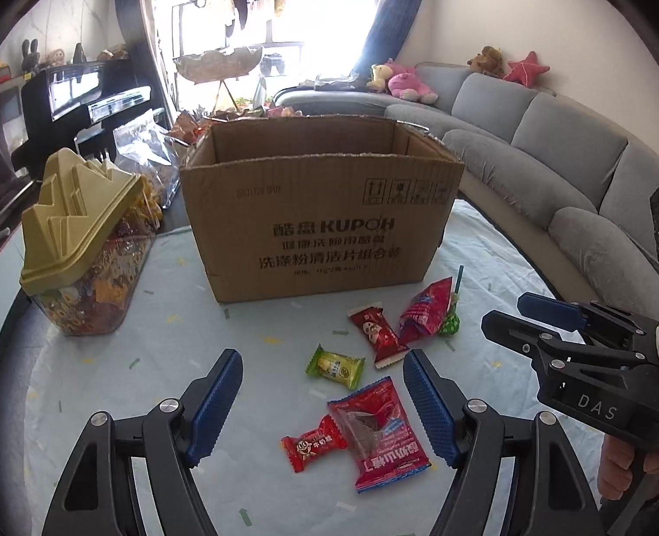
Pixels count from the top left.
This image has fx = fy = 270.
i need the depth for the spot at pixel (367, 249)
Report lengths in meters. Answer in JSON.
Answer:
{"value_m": 0.244}
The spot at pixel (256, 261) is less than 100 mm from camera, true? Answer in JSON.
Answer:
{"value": false}
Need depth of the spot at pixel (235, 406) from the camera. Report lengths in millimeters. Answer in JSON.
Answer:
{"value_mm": 184}
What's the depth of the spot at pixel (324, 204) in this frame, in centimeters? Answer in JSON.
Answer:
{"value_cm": 20.0}
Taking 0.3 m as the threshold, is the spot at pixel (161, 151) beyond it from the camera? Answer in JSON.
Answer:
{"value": true}
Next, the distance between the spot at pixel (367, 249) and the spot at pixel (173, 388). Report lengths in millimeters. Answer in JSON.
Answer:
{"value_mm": 216}
